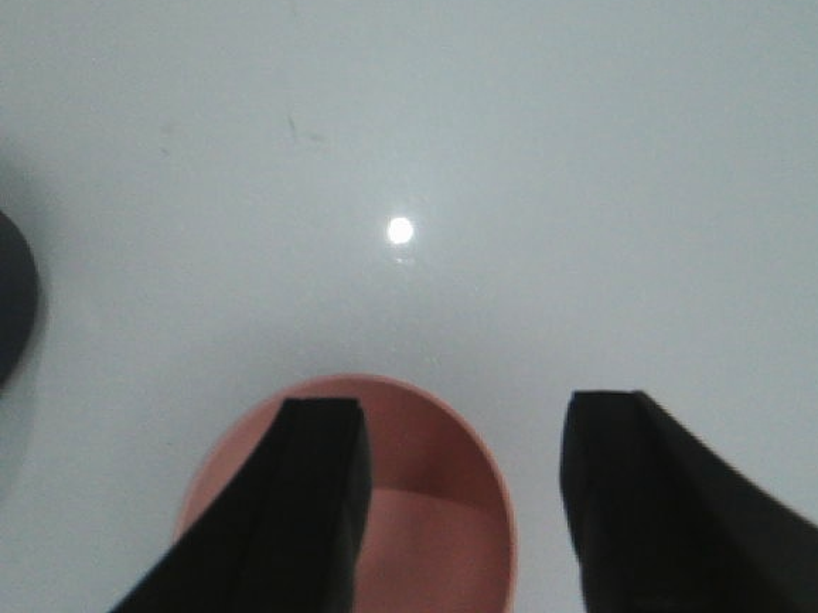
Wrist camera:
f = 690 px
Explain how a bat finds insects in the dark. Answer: Many bats use echolocation, making high-pitched calls and listening for the echoes.
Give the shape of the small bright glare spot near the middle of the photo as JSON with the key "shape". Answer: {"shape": "round"}
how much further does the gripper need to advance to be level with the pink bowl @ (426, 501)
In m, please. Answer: 0.155 metres.
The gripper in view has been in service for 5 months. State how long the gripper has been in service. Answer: 5 months
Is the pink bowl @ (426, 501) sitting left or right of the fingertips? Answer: Left.
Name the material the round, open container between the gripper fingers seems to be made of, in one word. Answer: Plastic
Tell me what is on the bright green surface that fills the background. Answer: The surface is whitish-grey, not green.
